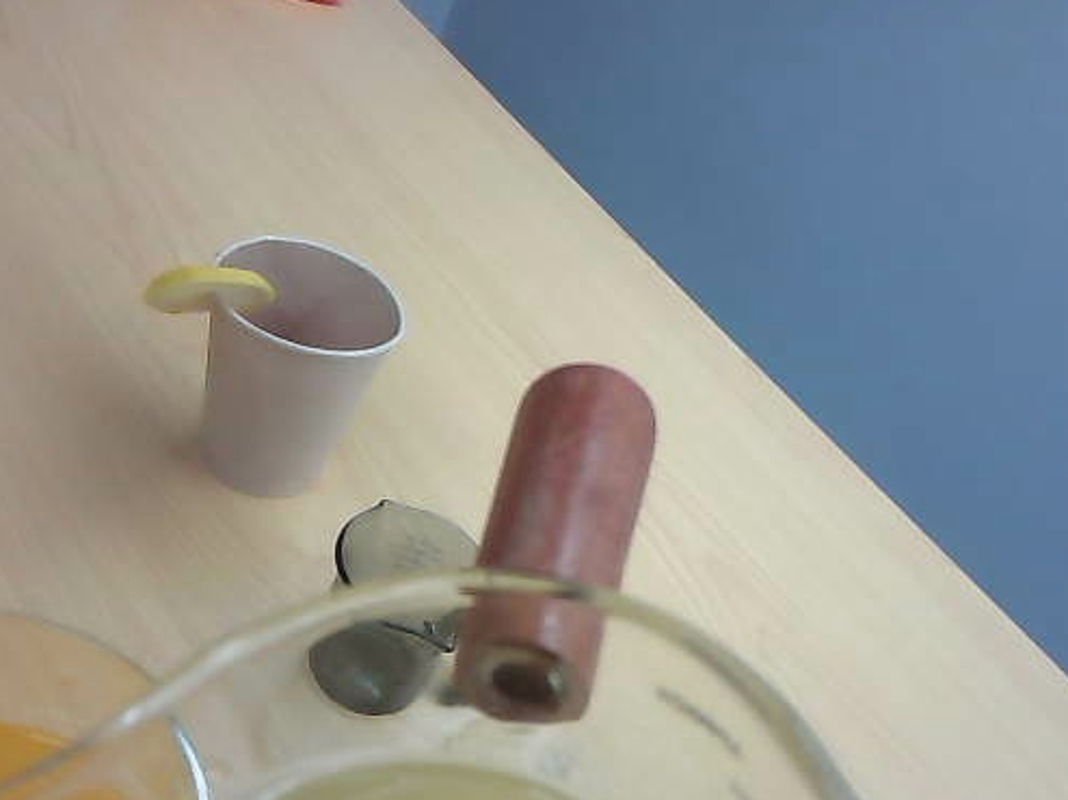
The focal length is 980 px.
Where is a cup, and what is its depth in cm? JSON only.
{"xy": [292, 364], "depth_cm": 37.4}
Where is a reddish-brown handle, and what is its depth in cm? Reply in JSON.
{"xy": [567, 500], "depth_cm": 10.5}
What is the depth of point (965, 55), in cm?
149.2
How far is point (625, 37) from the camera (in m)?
1.915
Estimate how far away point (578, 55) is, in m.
2.007
